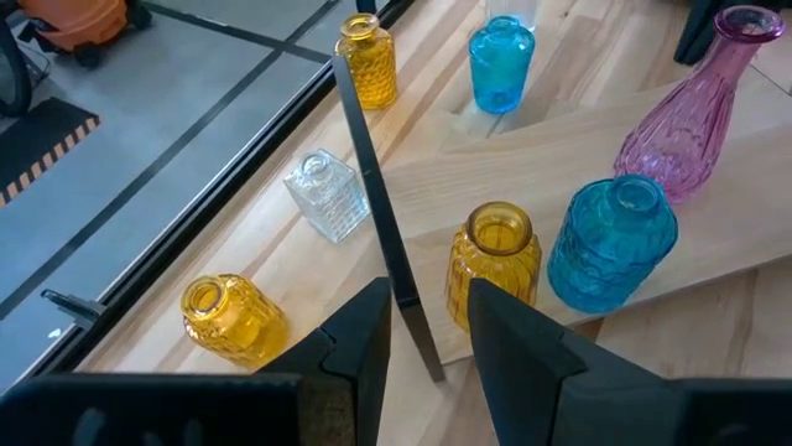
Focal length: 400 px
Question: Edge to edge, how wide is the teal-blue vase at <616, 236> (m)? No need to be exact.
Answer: 0.06

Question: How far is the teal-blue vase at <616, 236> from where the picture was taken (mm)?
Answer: 232

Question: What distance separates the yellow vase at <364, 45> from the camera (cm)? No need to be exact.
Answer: 45

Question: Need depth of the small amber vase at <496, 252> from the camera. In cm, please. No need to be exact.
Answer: 22

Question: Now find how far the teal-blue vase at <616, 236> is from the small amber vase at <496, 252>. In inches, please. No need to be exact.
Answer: 3

